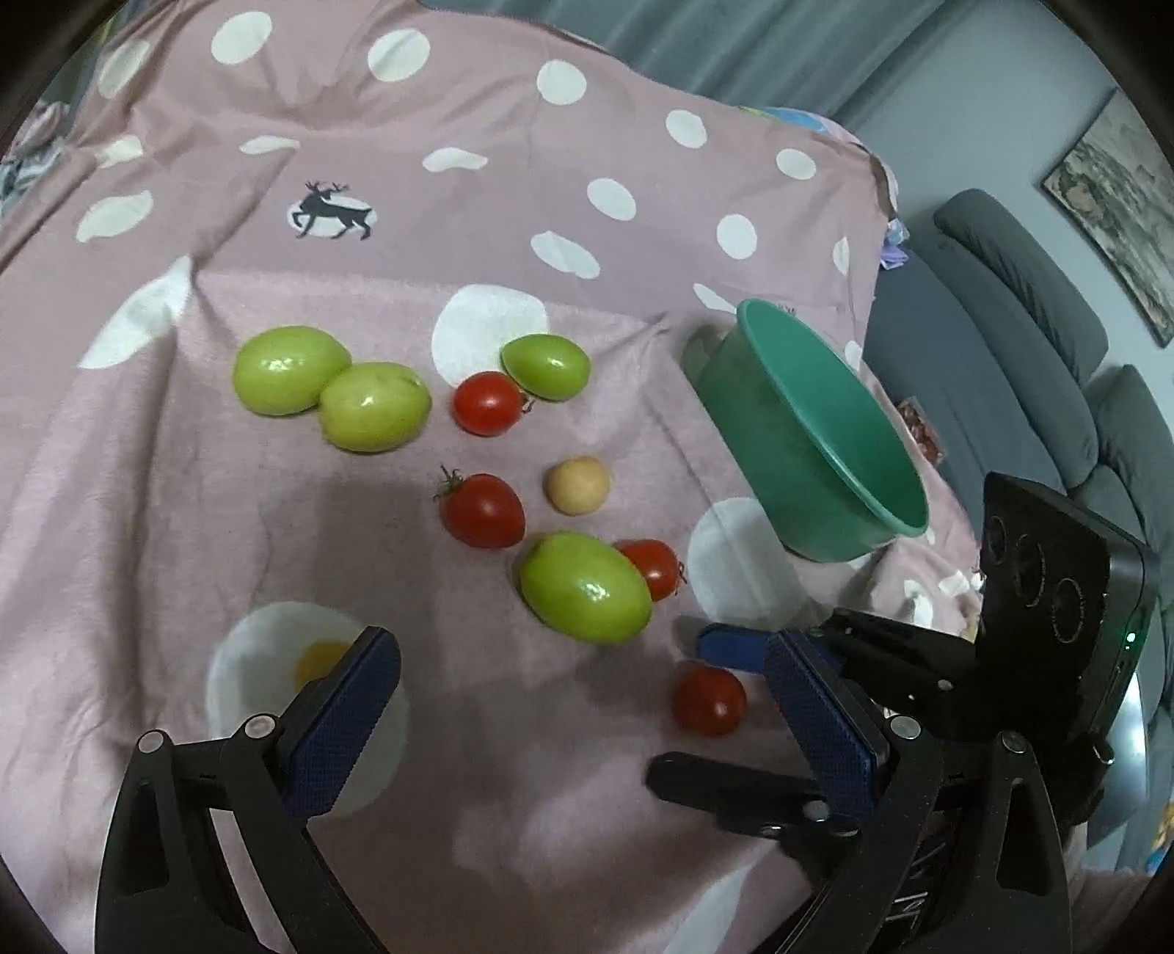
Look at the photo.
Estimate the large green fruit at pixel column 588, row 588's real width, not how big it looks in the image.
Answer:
0.036 m
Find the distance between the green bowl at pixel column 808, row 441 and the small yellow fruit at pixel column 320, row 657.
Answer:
0.228 m
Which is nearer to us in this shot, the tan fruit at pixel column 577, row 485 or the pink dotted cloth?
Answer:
The pink dotted cloth
